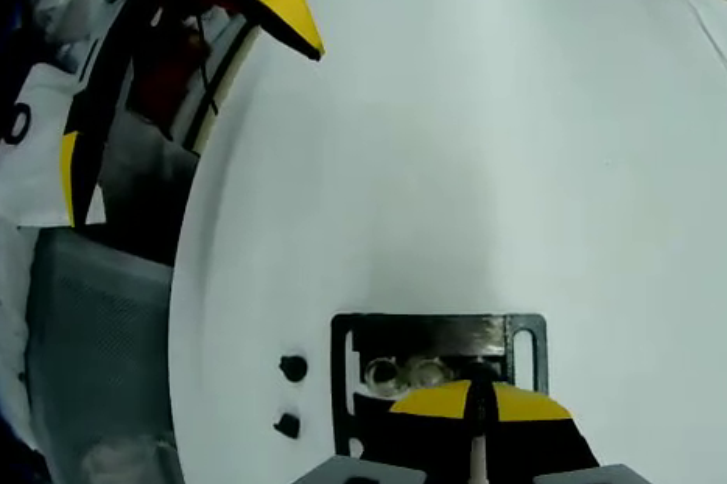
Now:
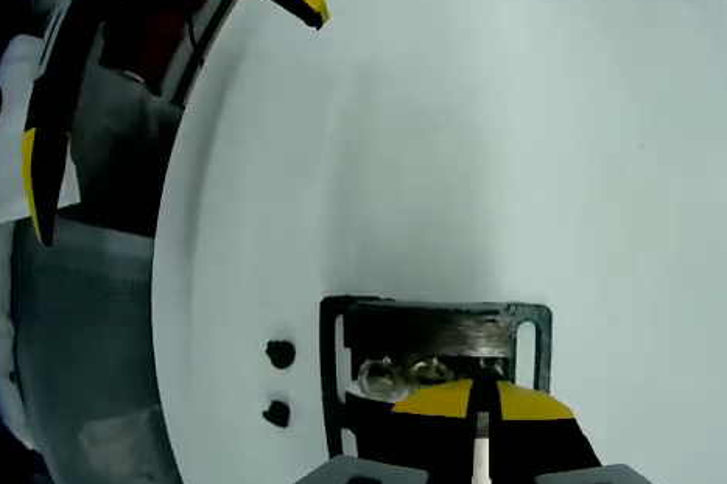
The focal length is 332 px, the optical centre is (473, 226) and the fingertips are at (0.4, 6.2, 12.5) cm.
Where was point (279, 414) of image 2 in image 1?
[290, 426]
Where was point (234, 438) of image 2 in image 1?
[245, 452]
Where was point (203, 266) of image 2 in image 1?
[217, 292]
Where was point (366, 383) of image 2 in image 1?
[371, 382]
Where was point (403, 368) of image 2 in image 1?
[407, 370]
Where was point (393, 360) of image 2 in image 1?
[398, 360]
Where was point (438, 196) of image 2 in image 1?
[435, 219]
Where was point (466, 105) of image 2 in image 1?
[455, 135]
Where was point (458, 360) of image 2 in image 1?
[458, 359]
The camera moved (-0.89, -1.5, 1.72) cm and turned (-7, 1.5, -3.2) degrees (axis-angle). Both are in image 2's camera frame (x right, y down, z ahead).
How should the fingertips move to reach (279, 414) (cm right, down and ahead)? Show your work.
In image 1: (290, 426)
Lens distortion: large, but it mostly cancels out here
Without the rotation = (290, 426) rotated by (7, -1.5, 3.2) degrees = (281, 367)
Disparity in y = 367 - 414 = -47 px
Pixels from centre = 367 - 226 = 141 px
Depth = (focal length * move down - pixels from centre * move ahead) / disparity = (332 * (-1.5) - 141 * 1.72) / (-47) = (-498 - 242.52) / (-47) = -740.52 / (-47) = 15.8 cm
Right of the camera: about -12.2 cm
Down from the camera: about 11.9 cm
Offset = (right, down, depth) - fingertips = (-12.2, 11.9, 15.8) - (0.4, 6.2, 12.5) = (-12.6, 5.7, 3.3) cm
If I closed now, would that point be between the fingertips? no
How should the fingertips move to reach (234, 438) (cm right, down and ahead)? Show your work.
In image 1: (245, 452)
Lens distortion: large, but it mostly cancels out here
Without the rotation = (245, 452) rotated by (7, -1.5, 3.2) degrees = (238, 388)
Disparity in y = 388 - 438 = -50 px
Pixels from centre = 388 - 226 = 162 px
Depth = (focal length * move down - pixels from centre * move ahead) / disparity = (332 * (-1.5) - 162 * 1.72) / (-50) = (-498 - 278.64) / (-50) = -776.64 / (-50) = 15.5 cm
Right of the camera: about -17.4 cm
Down from the camera: about 15.4 cm
Offset = (right, down, depth) - fingertips = (-17.4, 15.4, 15.5) - (0.4, 6.2, 12.5) = (-17.8, 9.2, 3.0) cm
If I closed now, would that point be between the fingertips? no
